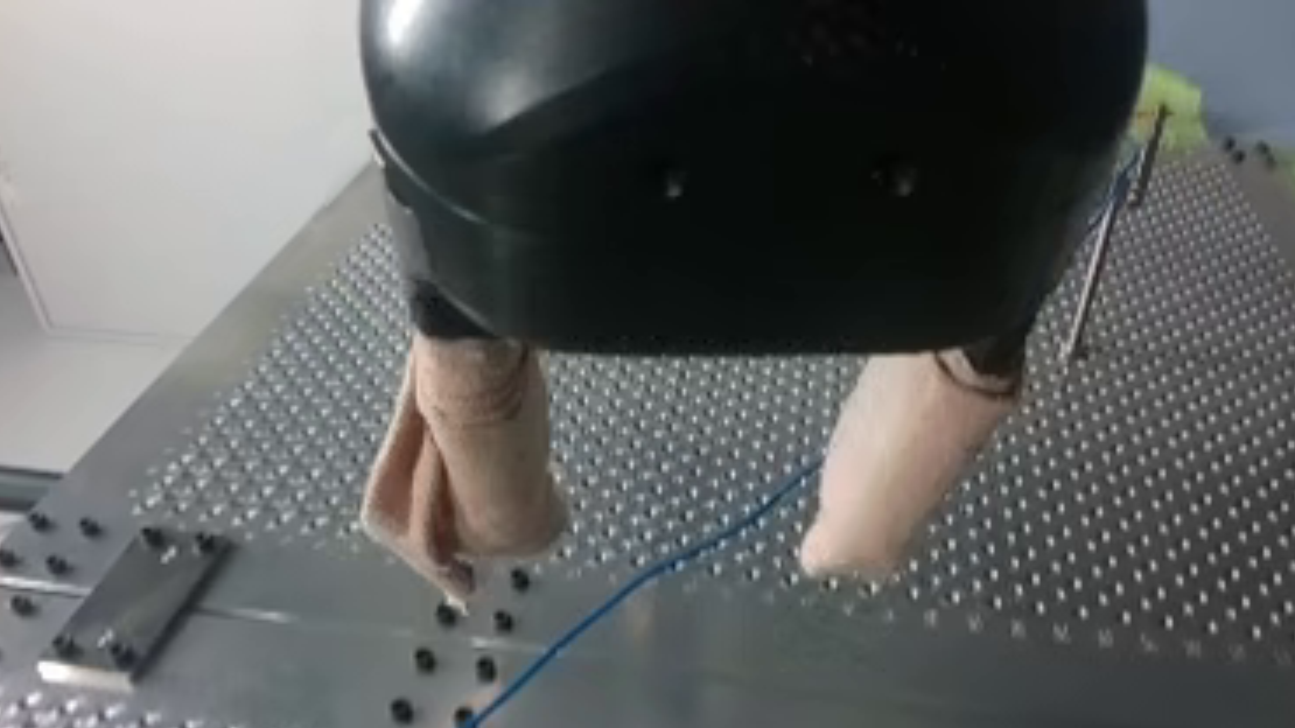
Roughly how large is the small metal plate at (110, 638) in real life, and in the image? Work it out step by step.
Actual size ≈ 9.8 cm
Opposite edges: (75, 684), (189, 537)
Size in pixels = √((189 − 75)² + (684 − 537)²) = 186 px
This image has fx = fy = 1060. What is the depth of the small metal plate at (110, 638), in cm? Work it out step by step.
Depth = focal length × actual size ÷ size in pixels = 1060 × 9.8 ÷ 186 = 55.8 cm
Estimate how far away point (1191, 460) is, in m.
0.624
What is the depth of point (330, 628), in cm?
53.1
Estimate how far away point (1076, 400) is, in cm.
67.1
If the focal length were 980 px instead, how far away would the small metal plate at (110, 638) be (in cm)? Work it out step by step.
Depth = focal length × actual size ÷ size in pixels = 980 × 9.8 ÷ 186 = 51.6 cm
